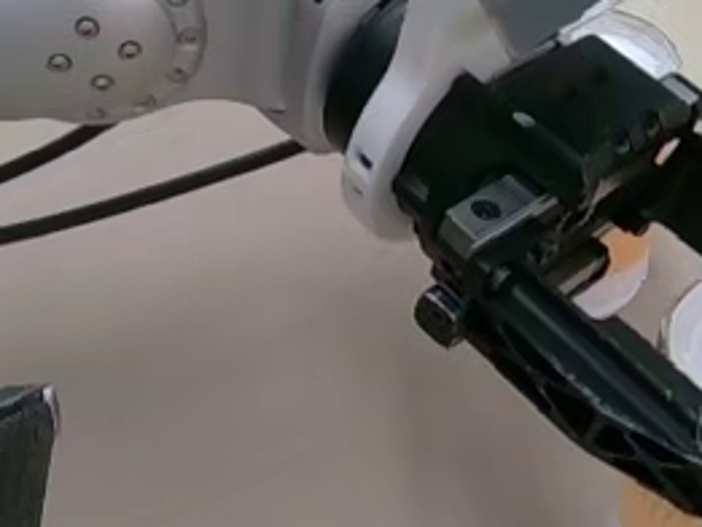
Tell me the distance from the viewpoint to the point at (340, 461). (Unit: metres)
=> 0.311
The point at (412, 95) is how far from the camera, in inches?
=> 9.3
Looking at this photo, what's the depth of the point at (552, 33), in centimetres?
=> 21.5
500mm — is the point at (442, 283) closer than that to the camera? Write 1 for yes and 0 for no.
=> 1
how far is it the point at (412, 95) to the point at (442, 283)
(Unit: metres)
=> 0.042
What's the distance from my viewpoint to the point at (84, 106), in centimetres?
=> 26.3
